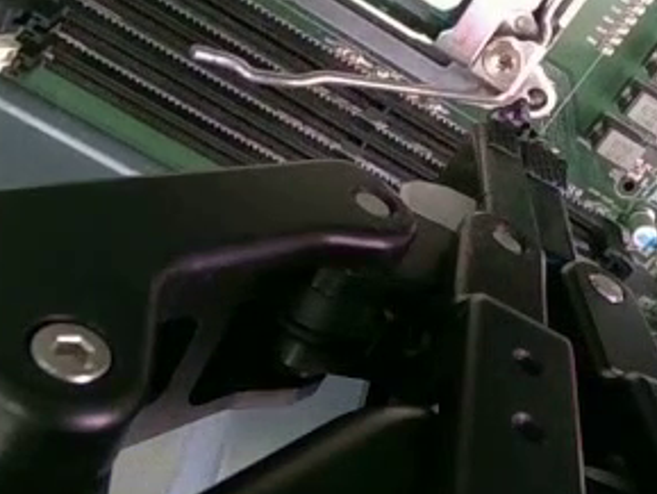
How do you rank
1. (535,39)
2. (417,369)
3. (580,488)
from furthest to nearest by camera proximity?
1. (535,39)
2. (417,369)
3. (580,488)

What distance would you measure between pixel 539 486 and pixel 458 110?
14.0 cm

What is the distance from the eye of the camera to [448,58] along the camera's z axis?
0.20 meters

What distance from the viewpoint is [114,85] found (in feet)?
0.69

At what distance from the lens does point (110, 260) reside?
8.5 centimetres

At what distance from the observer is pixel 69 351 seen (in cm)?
7.4

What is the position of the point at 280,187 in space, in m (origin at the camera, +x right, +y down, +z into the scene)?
(-0.005, -0.007, 0.106)

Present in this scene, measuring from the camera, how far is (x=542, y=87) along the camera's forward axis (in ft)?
0.65

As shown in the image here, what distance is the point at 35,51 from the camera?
0.656 ft

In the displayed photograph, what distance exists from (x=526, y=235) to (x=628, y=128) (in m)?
0.09

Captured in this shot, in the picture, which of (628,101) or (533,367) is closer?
(533,367)

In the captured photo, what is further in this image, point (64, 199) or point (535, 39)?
point (535, 39)

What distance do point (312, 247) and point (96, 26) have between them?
12.3cm

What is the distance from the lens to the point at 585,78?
0.20m

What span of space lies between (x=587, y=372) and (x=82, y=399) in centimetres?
6.0

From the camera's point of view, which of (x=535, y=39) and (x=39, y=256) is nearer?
(x=39, y=256)

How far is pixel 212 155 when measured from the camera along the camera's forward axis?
21.8 centimetres

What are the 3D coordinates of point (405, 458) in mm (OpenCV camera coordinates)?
(7, 20, 84)

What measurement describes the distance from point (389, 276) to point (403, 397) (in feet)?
0.05

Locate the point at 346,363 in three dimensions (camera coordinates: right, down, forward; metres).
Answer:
(0.002, 0.014, 0.110)

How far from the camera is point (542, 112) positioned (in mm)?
201

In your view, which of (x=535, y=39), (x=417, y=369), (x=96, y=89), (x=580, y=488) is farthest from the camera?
(x=96, y=89)

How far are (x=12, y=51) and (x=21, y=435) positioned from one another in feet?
0.48
